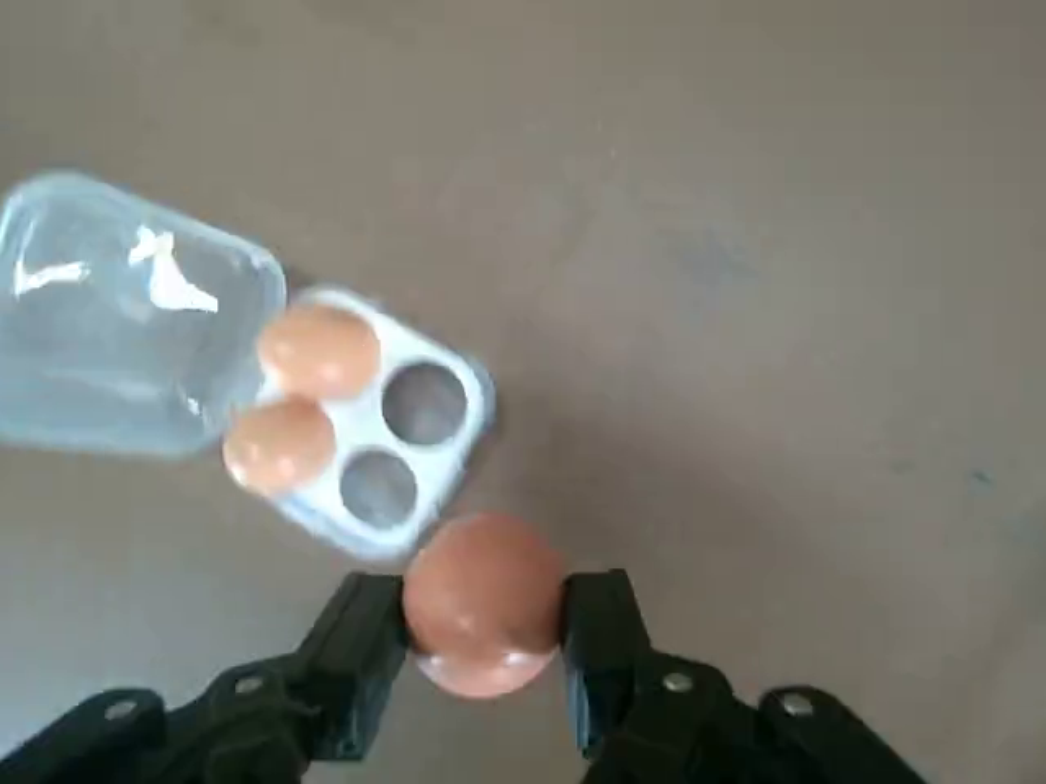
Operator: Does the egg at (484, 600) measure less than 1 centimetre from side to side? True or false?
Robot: False
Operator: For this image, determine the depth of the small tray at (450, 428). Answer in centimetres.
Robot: 30.9 centimetres
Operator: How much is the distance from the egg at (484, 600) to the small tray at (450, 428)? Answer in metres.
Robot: 0.190 metres
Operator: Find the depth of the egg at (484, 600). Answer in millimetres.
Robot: 123 millimetres
